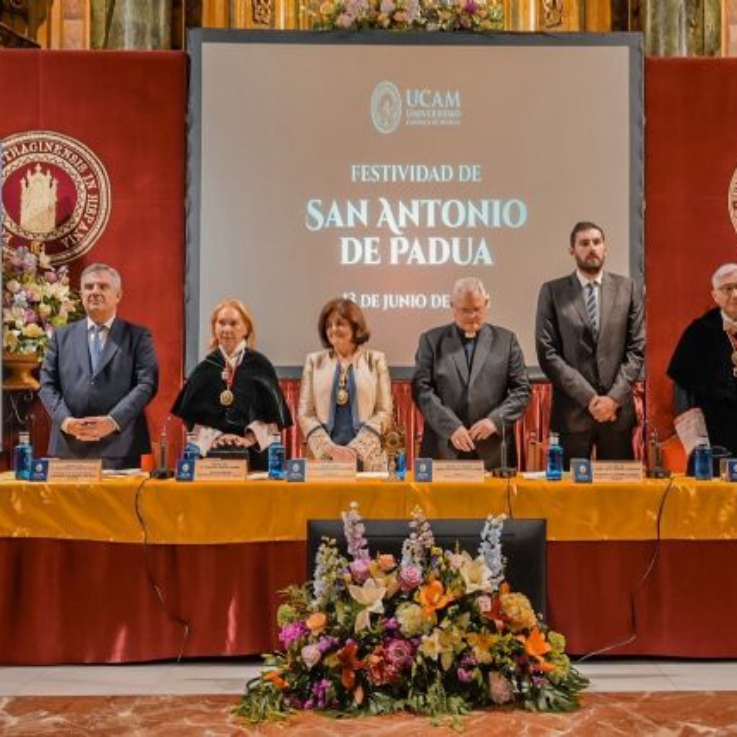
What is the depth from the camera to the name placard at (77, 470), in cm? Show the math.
Opposite edges: (47, 470), (102, 469)
Real size parallel to the image plane ≈ 21.2 cm
Apparent size = √((102 − 47)² + (470 − 469)²) = 55 px
Focal length ≈ 1030 px
Depth = focal length × real size ÷ apparent size = 1030 × 21.2 ÷ 55 = 397.0 cm
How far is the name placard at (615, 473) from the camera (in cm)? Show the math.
Opposite edges: (592, 472), (644, 470)
Real size parallel to the image plane ≈ 20.1 cm
Apparent size = √((644 − 592)² + (472 − 470)²) = 52 px
Depth = focal length × real size ÷ apparent size = 1030 × 20.1 ÷ 52 = 398.1 cm
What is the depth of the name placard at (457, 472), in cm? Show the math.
Opposite edges: (432, 474), (489, 473)
Real size parallel to the image plane ≈ 22.0 cm
Apparent size = √((489 − 432)² + (474 − 473)²) = 57 px
Depth = focal length × real size ÷ apparent size = 1030 × 22.0 ÷ 57 = 397.5 cm
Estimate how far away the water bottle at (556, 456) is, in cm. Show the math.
Opposite edges: (556, 433), (553, 480)
Real size parallel to the image plane ≈ 18.5 cm
Apparent size = √((556 − 553)² + (480 − 433)²) = 47 px
Depth = focal length × real size ÷ apparent size = 1030 × 18.5 ÷ 47 = 405.4 cm
